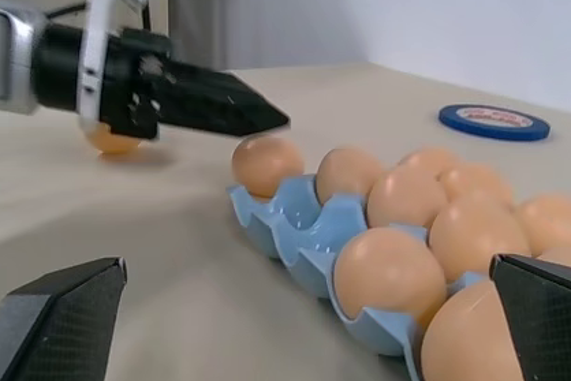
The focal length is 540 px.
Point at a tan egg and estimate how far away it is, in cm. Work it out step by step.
Location: (387, 271)
Edge pixels: (335, 269), (445, 282)
Apparent size = √((445 − 335)² + (282 − 269)²) = 111 px
Real size ≈ 4.2 cm
Distance = focal length × real size ÷ apparent size = 540 × 4.2 ÷ 111 = 20.4 cm
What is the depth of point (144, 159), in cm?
41.7
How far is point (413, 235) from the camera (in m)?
0.237
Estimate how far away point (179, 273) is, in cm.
26.8
